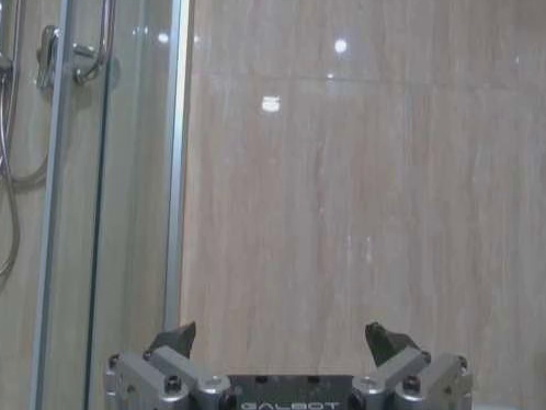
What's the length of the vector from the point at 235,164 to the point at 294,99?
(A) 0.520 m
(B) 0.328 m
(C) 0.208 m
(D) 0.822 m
(C)
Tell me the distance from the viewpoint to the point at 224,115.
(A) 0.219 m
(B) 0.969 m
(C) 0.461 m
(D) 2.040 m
(B)
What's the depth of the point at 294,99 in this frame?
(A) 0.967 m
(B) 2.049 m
(A)
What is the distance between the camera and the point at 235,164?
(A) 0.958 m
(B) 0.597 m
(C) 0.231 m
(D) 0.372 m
(A)
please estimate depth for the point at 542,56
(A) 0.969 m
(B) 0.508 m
(A)
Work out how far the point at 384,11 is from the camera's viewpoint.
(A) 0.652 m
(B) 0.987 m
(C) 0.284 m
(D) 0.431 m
(B)
